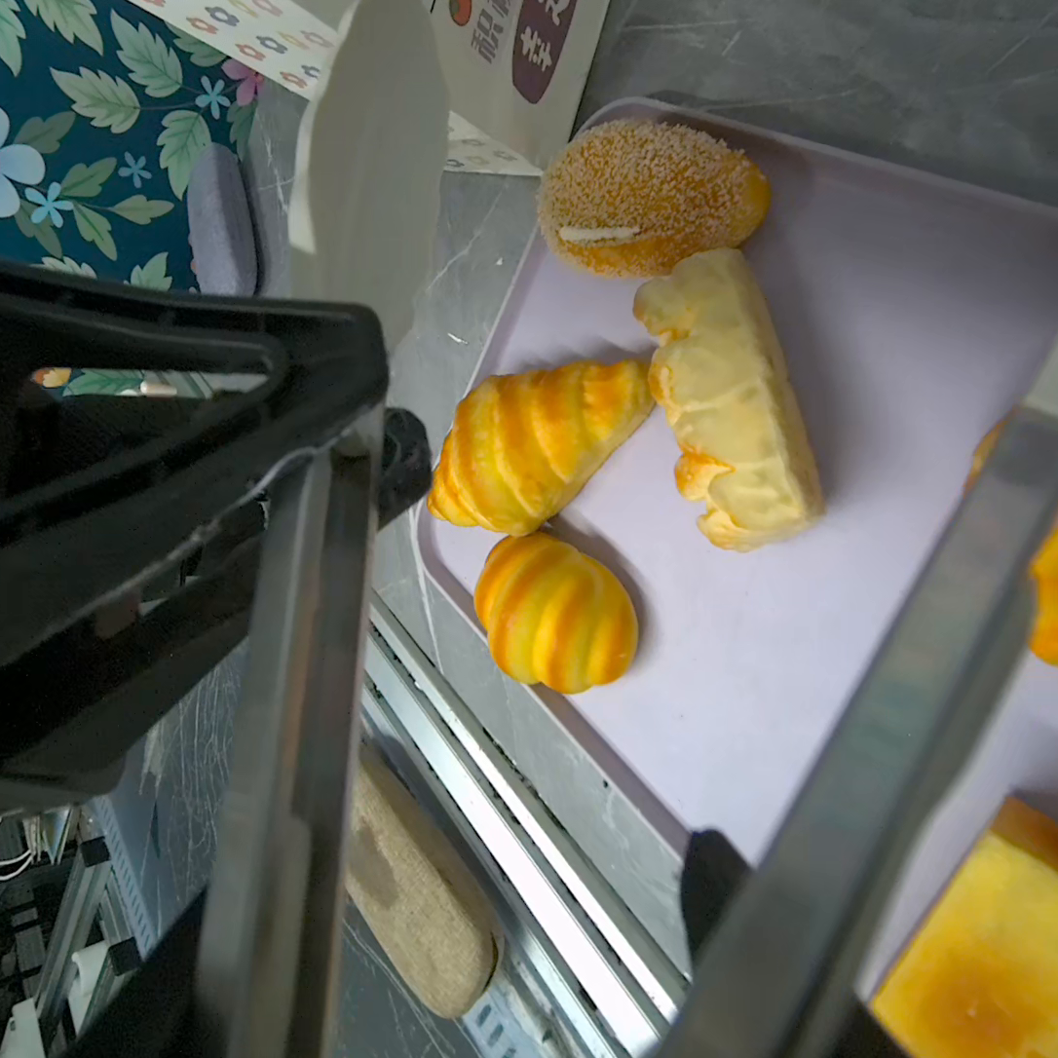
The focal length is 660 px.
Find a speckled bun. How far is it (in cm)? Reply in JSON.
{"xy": [653, 196], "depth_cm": 27.2}
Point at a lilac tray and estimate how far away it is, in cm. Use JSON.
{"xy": [919, 277], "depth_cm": 24.7}
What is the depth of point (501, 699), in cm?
38.0
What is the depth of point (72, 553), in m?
0.078
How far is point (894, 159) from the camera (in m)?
0.257
